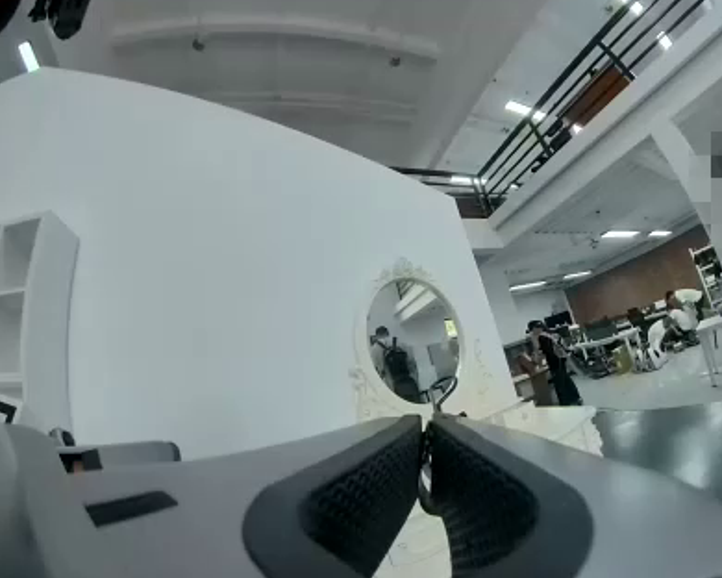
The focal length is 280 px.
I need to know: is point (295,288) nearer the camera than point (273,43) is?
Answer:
yes
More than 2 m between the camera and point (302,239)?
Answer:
no
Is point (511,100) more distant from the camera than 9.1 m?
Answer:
no
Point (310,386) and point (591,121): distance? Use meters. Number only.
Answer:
3.15
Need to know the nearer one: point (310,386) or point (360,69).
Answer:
point (310,386)
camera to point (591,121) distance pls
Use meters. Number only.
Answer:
1.80
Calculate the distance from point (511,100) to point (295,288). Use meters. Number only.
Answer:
5.24
